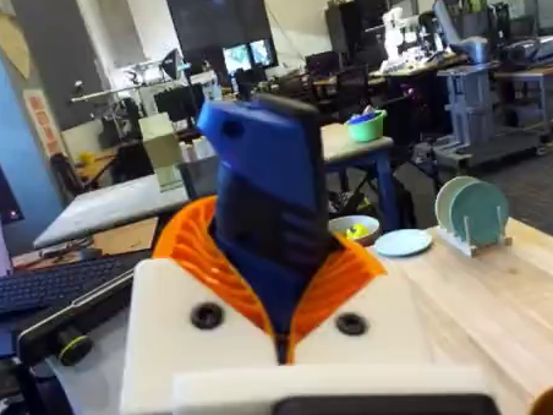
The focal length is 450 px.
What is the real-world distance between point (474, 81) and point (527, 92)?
76.7 cm

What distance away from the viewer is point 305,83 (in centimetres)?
516.0

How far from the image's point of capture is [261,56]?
5733 mm

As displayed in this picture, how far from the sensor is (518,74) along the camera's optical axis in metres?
3.63

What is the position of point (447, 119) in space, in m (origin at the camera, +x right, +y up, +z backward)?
(1.581, 0.820, -4.140)

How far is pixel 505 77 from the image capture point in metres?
3.78

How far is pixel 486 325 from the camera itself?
2.078 ft

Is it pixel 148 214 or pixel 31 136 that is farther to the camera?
pixel 31 136

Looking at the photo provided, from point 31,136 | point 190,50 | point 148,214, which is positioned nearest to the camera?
point 148,214

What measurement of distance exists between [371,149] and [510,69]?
253.5 cm

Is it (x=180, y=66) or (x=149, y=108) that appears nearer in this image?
(x=149, y=108)

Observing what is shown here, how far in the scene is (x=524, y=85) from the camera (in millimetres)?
3976

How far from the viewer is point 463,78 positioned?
11.708ft

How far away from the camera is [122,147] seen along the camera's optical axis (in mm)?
4378

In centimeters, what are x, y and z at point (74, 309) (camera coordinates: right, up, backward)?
(-12.2, -6.1, -27.1)

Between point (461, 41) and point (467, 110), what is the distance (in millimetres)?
615

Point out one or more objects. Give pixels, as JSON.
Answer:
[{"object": "screwdriver", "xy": [270, 205]}]

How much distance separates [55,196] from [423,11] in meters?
3.69
